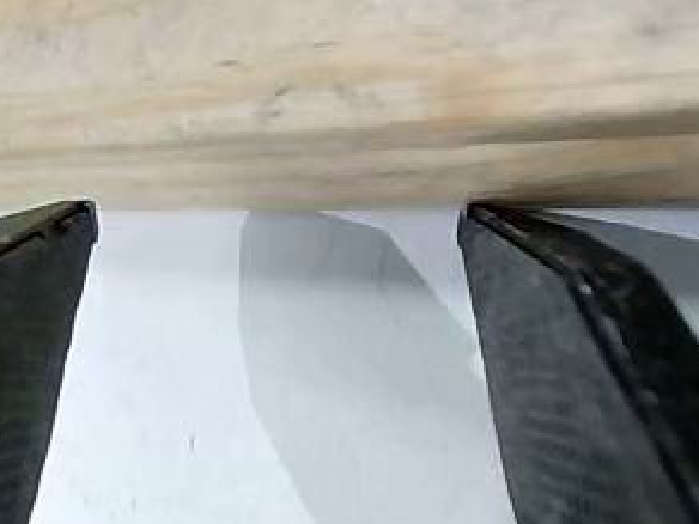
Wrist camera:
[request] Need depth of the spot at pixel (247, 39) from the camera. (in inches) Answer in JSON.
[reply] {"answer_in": 3}
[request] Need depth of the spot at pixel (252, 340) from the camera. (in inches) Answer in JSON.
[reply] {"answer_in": 4}
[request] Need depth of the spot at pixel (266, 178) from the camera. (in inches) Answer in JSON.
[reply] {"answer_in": 4}
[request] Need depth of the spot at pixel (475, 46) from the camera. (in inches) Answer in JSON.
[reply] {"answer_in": 3}
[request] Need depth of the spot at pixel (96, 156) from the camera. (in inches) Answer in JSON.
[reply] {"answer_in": 4}
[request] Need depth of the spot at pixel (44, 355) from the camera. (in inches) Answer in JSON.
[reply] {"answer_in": 3}
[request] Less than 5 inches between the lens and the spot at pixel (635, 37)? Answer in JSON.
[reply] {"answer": true}
